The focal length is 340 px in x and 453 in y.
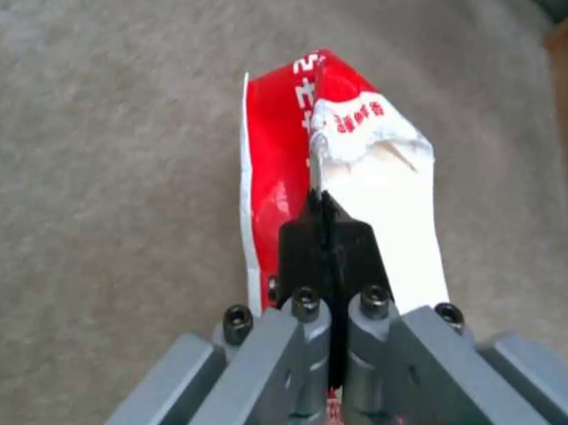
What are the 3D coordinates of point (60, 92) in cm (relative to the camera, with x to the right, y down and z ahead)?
(-14.5, -5.8, 21.9)

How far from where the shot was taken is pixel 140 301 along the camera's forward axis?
0.684 ft

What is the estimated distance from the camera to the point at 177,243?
8.98 inches

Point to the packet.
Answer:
(288, 152)

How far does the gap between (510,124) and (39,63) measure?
56.0cm

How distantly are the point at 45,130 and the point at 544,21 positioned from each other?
0.839 metres

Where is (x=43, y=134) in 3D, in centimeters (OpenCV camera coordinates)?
(-14.8, -3.6, 20.8)

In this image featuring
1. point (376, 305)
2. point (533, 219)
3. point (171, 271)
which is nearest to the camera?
point (376, 305)

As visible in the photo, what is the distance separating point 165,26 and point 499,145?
434 mm

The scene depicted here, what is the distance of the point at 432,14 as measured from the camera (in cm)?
46.5

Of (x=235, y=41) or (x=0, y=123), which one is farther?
(x=235, y=41)

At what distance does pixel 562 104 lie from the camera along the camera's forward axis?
0.565 m

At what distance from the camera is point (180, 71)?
0.263 m

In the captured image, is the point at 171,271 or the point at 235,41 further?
the point at 235,41

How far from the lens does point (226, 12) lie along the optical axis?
0.299 meters

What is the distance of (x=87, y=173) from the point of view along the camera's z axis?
21.4 cm

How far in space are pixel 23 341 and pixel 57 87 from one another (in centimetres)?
12.1

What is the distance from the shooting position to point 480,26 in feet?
1.722
